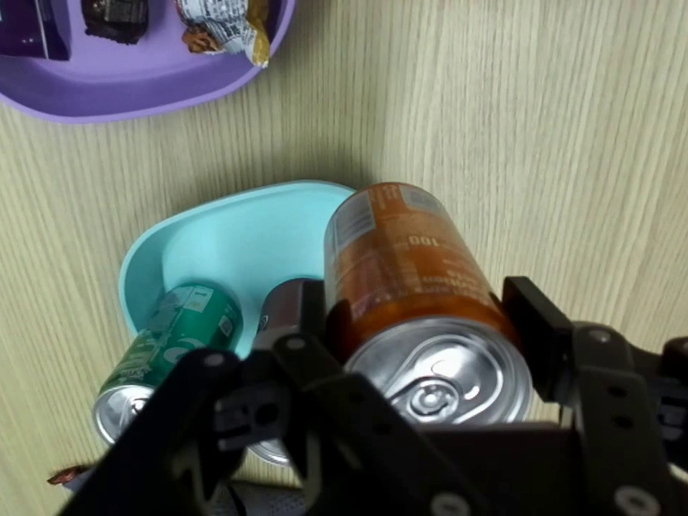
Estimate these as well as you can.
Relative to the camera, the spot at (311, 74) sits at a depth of 286 millimeters.
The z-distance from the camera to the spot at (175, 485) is 81 millimeters.
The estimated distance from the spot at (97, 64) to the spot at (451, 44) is 192 millimeters.
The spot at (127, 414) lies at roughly 258 millimeters from the camera.
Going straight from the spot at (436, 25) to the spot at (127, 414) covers 254 millimeters.
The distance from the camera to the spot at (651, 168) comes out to 311 millimeters.
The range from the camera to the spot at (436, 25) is 274 millimeters.
